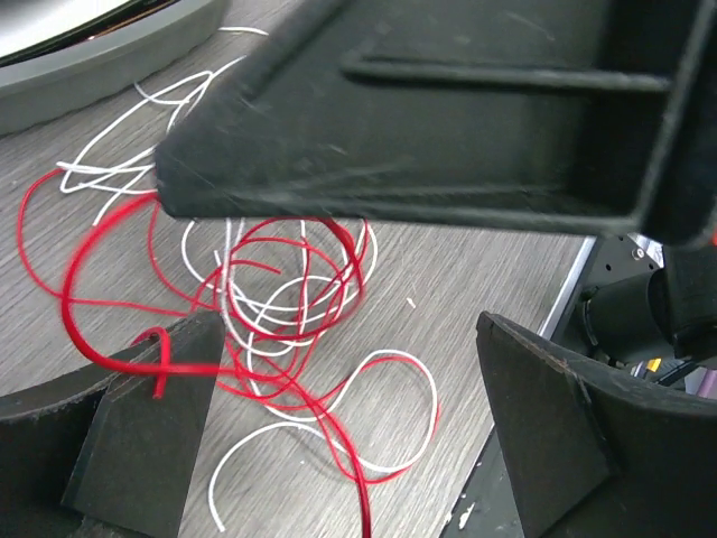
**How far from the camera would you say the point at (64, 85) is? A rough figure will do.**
22 centimeters

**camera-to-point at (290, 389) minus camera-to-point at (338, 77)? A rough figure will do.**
19 centimeters

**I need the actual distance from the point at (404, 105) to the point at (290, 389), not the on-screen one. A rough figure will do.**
21 centimeters

